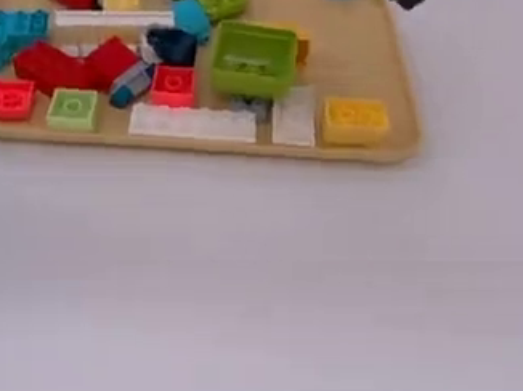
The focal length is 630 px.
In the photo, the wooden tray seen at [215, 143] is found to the left of the gripper.
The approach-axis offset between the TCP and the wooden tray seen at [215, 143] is 0.35 m.
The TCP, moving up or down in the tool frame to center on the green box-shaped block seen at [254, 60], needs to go 0.11 m down.
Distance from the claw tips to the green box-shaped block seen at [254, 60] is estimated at 0.44 m.
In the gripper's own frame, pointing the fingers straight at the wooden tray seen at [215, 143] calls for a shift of 0.03 m left and 0.15 m down.
